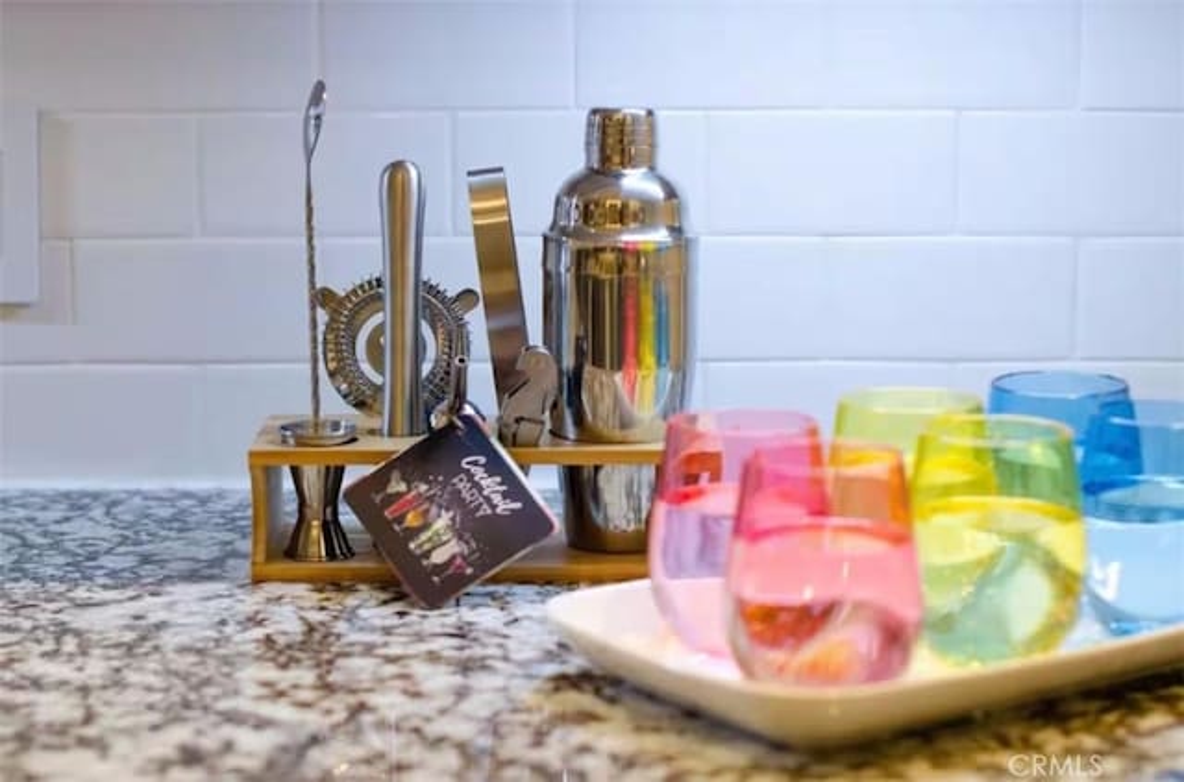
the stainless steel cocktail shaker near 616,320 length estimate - 23 cm
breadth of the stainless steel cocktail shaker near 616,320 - 8 cm
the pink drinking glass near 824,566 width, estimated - 8 cm
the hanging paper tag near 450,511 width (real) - 8 cm
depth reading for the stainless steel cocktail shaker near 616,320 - 138 cm
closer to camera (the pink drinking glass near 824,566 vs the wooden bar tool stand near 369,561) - the pink drinking glass
